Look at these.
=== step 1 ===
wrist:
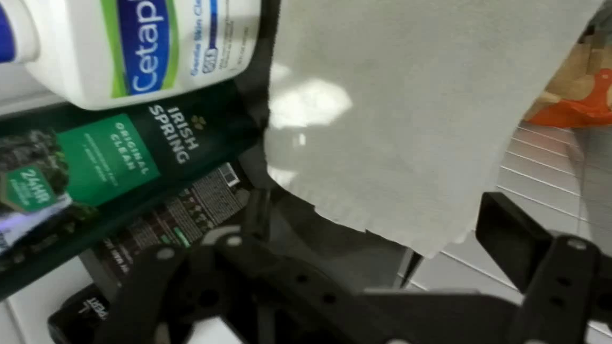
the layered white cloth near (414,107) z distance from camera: 9.2 inches.
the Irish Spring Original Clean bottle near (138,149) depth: 9.5 inches.
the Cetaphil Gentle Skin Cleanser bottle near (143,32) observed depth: 8.2 inches.
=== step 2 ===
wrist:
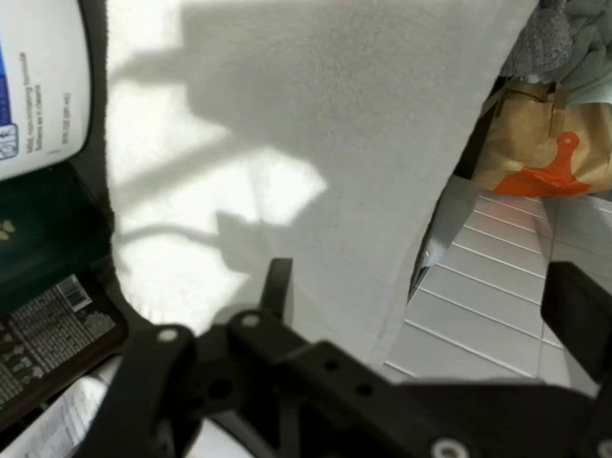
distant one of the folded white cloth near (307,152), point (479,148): Point (479,148).
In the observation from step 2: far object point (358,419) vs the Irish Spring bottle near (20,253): The Irish Spring bottle near (20,253).
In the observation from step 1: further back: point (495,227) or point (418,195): Point (418,195).
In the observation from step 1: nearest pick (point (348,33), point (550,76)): Point (550,76).
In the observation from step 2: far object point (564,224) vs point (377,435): Point (564,224).
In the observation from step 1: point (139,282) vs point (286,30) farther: Point (286,30).
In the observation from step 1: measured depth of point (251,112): 12.6 inches.
